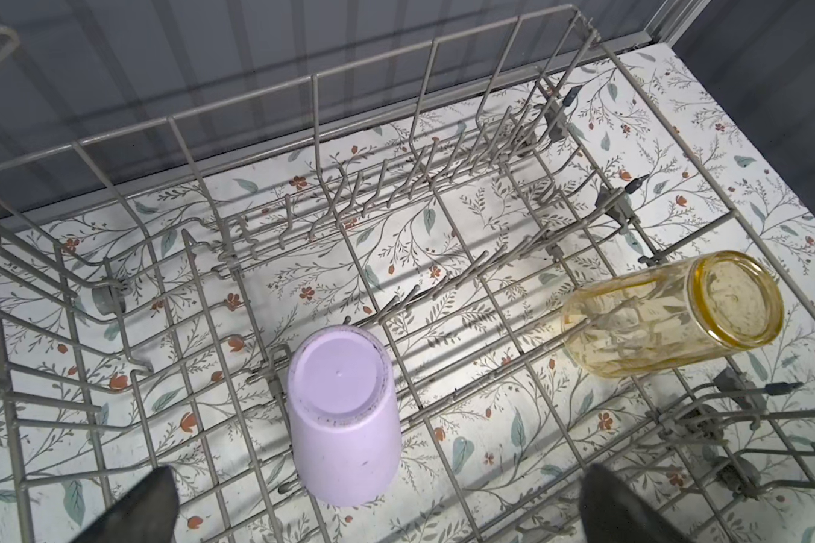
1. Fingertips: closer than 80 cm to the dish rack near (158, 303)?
Yep
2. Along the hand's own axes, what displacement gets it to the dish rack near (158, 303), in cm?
left: 21.4; down: 13.0; forward: 27.2
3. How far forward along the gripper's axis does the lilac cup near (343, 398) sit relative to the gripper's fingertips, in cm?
10.0
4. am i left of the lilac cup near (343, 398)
Nope
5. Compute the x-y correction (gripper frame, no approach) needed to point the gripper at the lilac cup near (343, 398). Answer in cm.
left: 1.8; down: 7.4
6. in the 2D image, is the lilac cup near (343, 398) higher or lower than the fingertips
Higher
